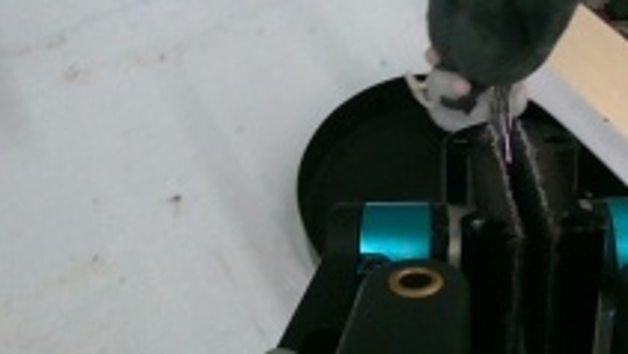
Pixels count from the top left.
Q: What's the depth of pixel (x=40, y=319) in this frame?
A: 34.6 centimetres from the camera.
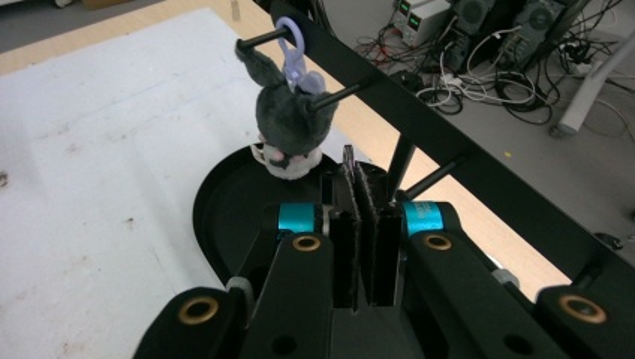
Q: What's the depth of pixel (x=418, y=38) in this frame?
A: 146.7 centimetres from the camera.
